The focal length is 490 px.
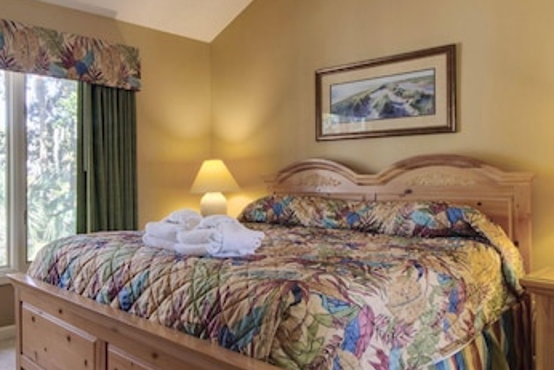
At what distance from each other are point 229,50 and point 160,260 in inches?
124

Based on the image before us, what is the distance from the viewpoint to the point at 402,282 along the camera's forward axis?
1.91 metres

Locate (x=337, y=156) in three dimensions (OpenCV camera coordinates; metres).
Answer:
(0.45, -0.22, 3.95)

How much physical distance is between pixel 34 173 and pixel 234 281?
8.43 ft

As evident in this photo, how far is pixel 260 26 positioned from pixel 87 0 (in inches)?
60.2

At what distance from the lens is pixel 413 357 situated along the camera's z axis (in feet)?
6.24

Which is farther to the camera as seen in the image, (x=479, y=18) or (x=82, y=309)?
(x=479, y=18)

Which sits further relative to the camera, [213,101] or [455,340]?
[213,101]

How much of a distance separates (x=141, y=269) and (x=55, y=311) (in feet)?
2.25

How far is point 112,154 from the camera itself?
153 inches

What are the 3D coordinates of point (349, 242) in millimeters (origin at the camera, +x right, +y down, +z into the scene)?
(370, 306, 2664)

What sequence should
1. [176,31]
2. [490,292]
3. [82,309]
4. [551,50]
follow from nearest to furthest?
1. [82,309]
2. [490,292]
3. [551,50]
4. [176,31]

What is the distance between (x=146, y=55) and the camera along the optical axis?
13.9ft

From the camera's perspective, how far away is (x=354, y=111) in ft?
12.5

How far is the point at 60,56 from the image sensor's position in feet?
11.5

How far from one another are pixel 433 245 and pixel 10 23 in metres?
3.08

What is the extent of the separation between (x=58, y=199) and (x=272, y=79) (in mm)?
2085

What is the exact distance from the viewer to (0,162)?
133 inches

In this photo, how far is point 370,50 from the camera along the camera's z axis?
3.75 metres

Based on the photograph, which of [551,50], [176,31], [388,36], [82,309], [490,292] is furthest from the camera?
[176,31]

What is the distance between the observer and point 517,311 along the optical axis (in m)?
2.97

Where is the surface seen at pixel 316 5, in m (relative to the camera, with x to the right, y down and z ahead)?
(0.29, -1.45, 4.08)

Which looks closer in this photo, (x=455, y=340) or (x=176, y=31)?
(x=455, y=340)
